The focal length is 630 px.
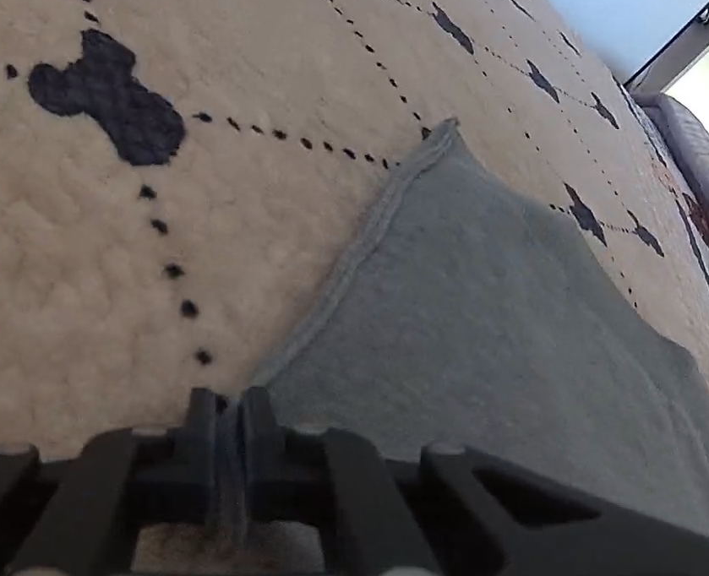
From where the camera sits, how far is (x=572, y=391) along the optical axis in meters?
0.285

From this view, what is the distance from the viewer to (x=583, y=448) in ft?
0.877

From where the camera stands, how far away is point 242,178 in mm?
230

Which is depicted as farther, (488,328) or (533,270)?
(533,270)

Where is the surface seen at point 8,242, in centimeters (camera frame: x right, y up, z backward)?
(-9.0, 1.1, -14.7)

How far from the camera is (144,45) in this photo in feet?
0.769

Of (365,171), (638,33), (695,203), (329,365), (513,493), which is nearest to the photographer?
(513,493)

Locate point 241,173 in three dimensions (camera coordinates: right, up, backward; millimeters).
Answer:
(-42, 43, -232)

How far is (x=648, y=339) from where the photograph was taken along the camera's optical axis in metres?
0.396

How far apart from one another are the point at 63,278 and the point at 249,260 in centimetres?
6.9

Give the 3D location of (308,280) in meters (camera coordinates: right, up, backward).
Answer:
(-0.016, 0.002, -0.222)

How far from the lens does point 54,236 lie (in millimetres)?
159

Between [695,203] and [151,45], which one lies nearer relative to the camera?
[151,45]

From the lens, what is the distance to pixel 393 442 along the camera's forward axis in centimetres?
19.0

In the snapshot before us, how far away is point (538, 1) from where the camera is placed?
1167 mm

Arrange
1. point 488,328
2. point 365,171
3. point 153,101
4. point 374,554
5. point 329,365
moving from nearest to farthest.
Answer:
1. point 374,554
2. point 329,365
3. point 153,101
4. point 488,328
5. point 365,171

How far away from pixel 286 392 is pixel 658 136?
1.317 meters

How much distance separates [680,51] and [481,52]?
148.4 cm

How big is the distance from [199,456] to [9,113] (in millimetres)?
135

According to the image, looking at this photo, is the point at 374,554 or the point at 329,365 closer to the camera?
the point at 374,554

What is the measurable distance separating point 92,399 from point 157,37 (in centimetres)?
16.8

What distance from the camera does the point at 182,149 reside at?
217mm

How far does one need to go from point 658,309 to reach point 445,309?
379mm
